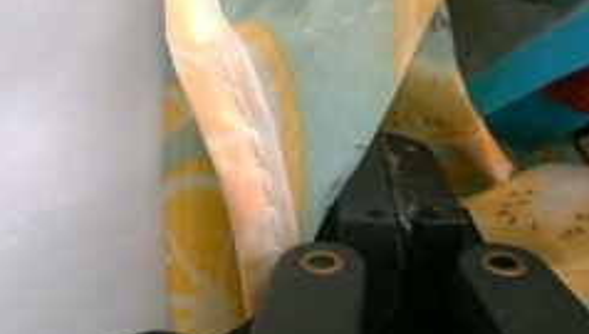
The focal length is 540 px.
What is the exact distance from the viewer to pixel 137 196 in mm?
94

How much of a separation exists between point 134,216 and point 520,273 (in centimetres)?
6.2

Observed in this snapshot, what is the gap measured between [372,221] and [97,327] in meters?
0.046

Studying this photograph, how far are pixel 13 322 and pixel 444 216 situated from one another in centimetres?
6.6

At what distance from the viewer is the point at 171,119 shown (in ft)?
0.330

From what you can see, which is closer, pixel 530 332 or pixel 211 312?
pixel 530 332

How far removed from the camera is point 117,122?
98 millimetres

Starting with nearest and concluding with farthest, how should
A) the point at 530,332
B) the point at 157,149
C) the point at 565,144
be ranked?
1. the point at 530,332
2. the point at 157,149
3. the point at 565,144

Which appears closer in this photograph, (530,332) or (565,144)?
(530,332)

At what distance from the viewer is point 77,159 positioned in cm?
9.3

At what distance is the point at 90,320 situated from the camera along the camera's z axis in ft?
0.281

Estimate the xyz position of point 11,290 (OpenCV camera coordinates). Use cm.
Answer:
(-4.3, 1.9, 8.3)

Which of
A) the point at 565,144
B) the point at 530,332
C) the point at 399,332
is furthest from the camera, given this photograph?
the point at 565,144

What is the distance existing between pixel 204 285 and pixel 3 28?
5.7cm

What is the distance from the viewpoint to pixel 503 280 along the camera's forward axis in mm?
66

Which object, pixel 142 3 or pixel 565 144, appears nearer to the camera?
pixel 142 3

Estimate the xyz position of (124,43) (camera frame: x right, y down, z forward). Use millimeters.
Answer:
(-32, -23, 103)

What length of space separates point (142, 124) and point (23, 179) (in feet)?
0.071

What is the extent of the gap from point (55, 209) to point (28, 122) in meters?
0.016

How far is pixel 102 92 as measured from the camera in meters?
0.099

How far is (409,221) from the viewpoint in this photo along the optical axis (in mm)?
77

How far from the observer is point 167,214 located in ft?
0.302

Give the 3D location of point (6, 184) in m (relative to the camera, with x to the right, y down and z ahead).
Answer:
(-0.046, 0.003, 0.088)
